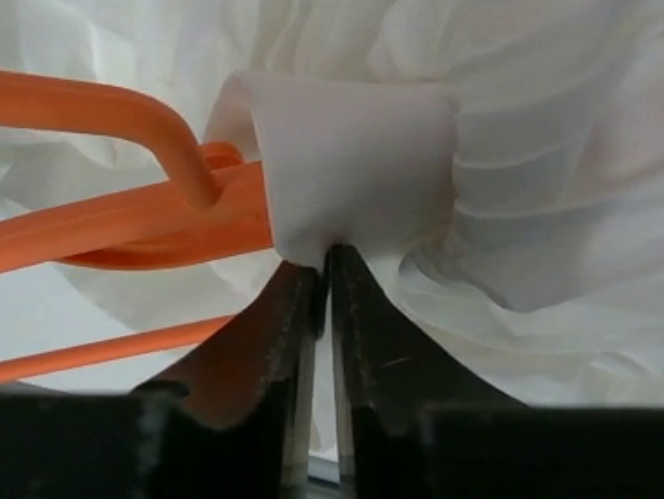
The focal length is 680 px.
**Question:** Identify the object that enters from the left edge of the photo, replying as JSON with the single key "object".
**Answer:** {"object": "orange hanger"}

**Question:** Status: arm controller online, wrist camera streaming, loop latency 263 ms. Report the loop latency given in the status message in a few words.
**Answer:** 263 ms

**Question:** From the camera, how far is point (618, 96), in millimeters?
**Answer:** 183

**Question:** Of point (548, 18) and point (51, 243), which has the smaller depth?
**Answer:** point (51, 243)

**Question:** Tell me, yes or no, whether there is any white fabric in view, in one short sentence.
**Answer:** Yes, there is white fabric in view.

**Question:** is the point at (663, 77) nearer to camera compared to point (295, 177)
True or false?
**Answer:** false

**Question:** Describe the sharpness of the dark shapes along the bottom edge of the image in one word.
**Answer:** Blurry

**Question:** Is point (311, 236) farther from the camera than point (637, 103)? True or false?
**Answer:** false

